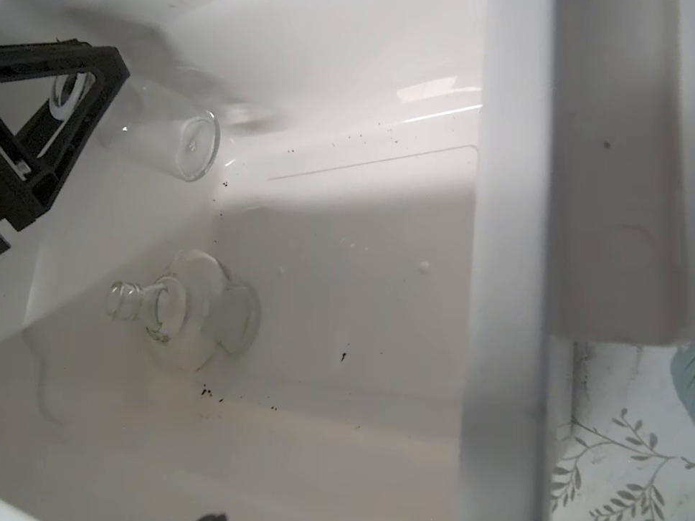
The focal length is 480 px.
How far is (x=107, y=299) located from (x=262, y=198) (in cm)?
12.0

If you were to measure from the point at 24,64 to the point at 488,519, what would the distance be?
0.794 feet

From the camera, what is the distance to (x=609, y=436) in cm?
21.0

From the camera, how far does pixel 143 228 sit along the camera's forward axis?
34.4cm

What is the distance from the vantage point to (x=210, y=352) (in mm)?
346

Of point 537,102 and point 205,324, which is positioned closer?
point 537,102

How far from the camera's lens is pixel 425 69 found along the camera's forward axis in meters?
0.270

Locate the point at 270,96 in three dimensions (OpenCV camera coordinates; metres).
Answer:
(-0.049, -0.099, 0.317)

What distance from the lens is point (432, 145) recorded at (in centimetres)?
28.2

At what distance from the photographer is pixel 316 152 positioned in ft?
1.102

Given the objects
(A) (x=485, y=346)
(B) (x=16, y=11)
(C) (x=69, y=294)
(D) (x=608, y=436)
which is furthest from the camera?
(C) (x=69, y=294)

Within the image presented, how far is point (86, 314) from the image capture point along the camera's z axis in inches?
12.25

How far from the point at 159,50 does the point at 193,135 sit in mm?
78

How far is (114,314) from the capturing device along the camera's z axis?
0.311m

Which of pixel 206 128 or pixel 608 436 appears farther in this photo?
pixel 206 128

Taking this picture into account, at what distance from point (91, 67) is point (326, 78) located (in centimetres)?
12.3

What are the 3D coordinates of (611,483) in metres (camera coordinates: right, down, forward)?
(0.117, 0.092, 0.205)

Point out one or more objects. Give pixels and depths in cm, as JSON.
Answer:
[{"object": "tub", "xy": [513, 223], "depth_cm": 7.9}]
